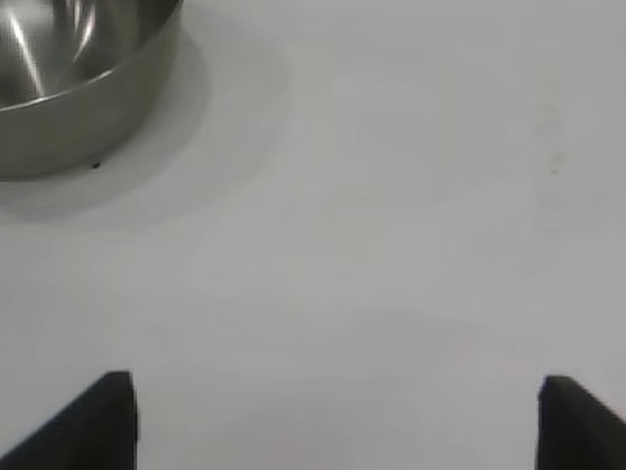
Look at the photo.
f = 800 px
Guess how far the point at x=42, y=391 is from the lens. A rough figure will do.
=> Somewhere near 0.36 metres.
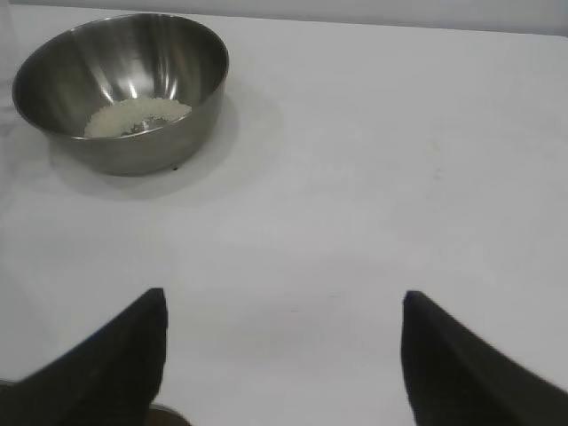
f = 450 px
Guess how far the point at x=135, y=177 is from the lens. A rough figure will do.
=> Somewhere near 0.45 metres.
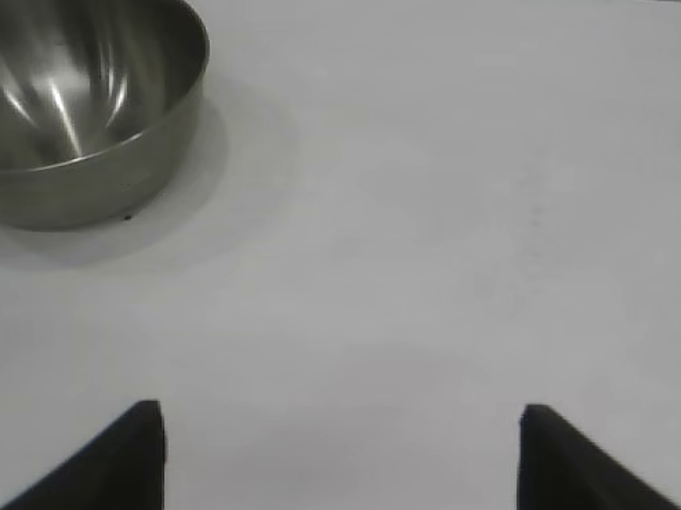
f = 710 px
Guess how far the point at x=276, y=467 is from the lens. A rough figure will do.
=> Somewhere near 0.34 metres.
